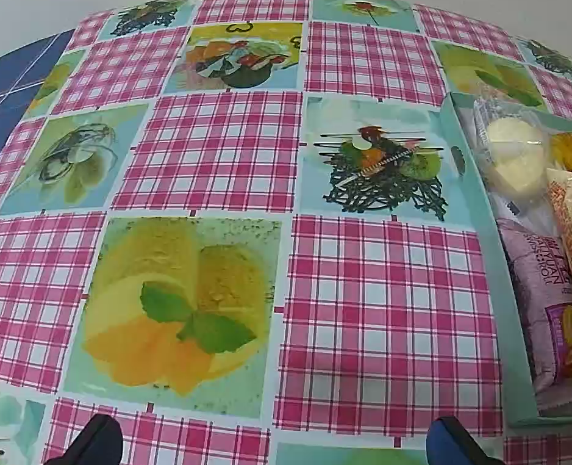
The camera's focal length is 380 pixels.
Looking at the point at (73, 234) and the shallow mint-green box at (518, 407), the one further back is the point at (73, 234).
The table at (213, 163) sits 25.4 cm from the camera.
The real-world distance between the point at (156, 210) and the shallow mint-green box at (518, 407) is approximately 23.6 cm.
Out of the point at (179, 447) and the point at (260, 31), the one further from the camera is the point at (260, 31).
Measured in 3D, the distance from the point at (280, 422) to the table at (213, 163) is 17.3 cm.
